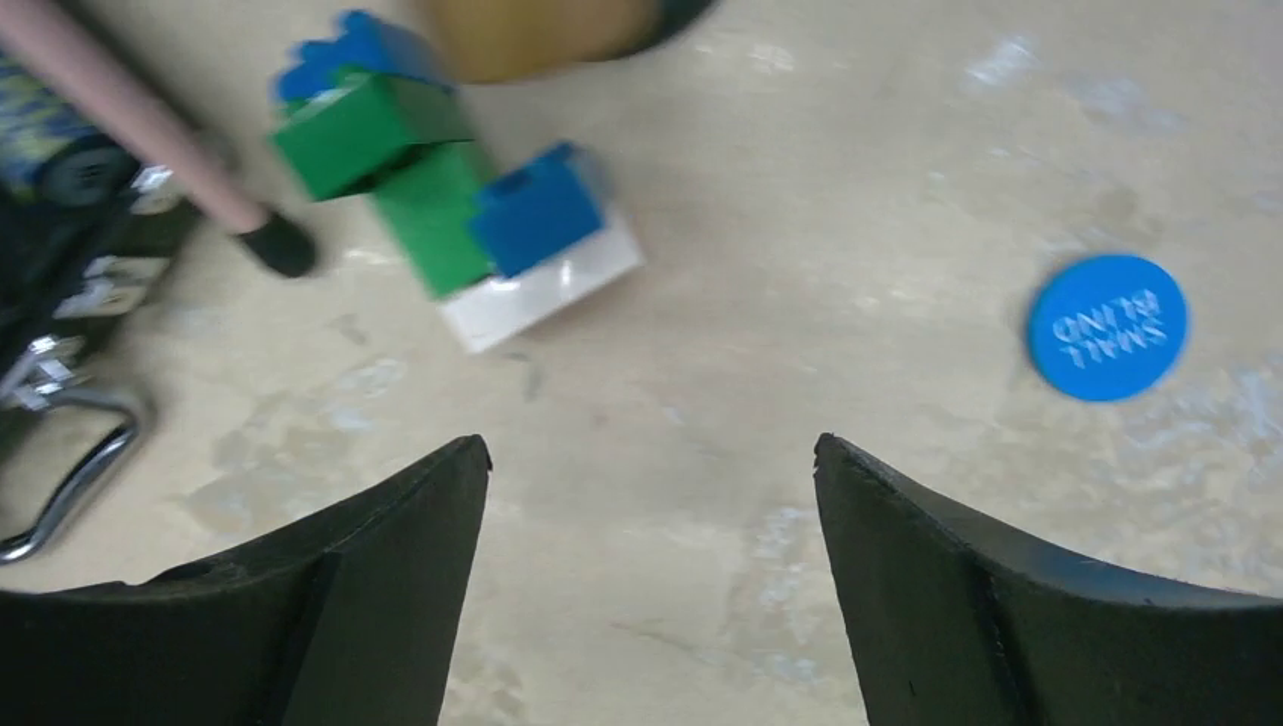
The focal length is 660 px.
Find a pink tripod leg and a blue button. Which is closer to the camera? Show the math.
Pink tripod leg: pixel (138, 136), depth ~ 18.0 cm
Blue button: pixel (1109, 327), depth ~ 21.7 cm
Compare the depths: 18.0 < 21.7
Answer: pink tripod leg
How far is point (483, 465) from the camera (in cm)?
14.7
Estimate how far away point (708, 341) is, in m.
0.236
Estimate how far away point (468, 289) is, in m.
0.206
